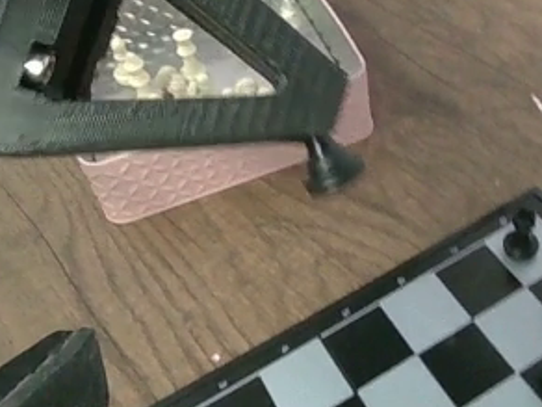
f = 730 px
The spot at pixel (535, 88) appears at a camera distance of 17.7 in.
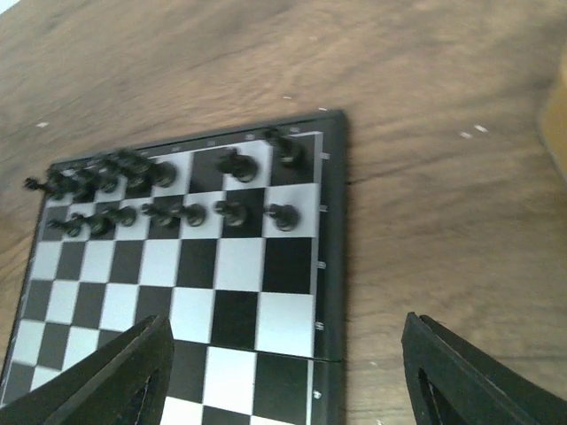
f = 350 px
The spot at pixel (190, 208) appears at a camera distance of 8.9 in.
